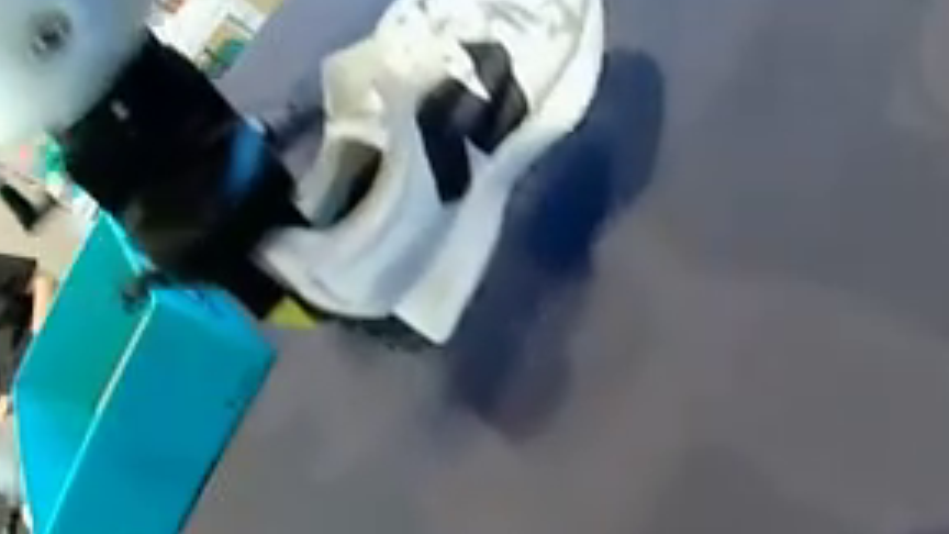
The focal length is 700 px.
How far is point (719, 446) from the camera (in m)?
0.372
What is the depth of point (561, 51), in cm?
39.2
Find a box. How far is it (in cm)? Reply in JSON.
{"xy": [136, 390], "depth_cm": 56.4}
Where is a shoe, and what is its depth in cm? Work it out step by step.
Position in the image: (472, 74)
Opposite edges: (332, 57), (524, 173)
Apparent span = sqrt((524 - 332)**2 + (173 - 57)**2) = 224 px
Physical span ~ 13.0 cm
Depth = focal length * physical span / apparent span = 700 * 13.0 / 224 = 40.6 cm
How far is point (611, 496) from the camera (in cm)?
39.9
